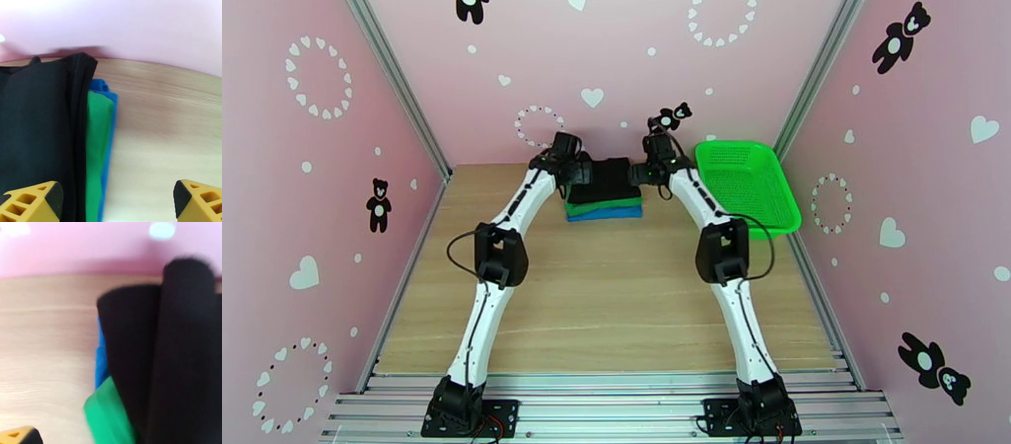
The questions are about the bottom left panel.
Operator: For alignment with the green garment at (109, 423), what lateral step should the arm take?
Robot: Left 0.6 in
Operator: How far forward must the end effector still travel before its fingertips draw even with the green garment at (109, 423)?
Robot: 1.2 in
